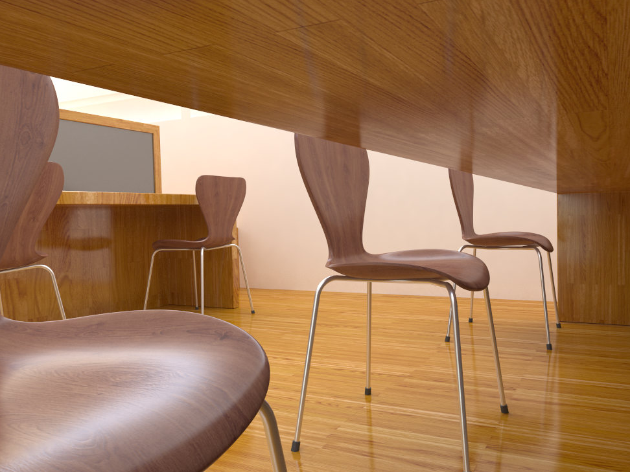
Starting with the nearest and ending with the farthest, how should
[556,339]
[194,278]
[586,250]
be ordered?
[556,339] < [586,250] < [194,278]

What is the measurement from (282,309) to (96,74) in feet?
9.27

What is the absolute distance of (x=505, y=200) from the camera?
315 centimetres

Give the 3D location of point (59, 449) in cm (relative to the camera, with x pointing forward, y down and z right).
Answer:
(34, 13, -15)

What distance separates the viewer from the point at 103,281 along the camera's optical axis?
2852 mm

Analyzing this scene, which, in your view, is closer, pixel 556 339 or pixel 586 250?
pixel 556 339

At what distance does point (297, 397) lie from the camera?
1558mm

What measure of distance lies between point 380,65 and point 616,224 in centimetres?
248

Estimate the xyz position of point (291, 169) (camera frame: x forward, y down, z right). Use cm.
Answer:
(374, -43, -15)

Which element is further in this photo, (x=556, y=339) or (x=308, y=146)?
(x=556, y=339)

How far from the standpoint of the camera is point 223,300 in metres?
3.10

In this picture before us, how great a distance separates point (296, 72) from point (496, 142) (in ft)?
1.06

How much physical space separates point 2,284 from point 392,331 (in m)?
1.63

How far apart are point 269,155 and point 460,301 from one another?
1.57 meters

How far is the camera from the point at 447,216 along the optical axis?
3295 millimetres

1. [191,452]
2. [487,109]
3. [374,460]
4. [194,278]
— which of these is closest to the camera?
[487,109]

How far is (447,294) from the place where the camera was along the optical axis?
10.9 feet

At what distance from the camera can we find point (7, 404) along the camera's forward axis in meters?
0.42

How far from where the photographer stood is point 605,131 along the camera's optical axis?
1.52ft

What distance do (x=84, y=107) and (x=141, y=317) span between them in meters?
4.79

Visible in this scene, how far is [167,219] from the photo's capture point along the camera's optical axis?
3.25 metres

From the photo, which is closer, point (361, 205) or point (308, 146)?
point (308, 146)

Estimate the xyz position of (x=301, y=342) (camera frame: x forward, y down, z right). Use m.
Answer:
(2.22, 0.41, -0.05)
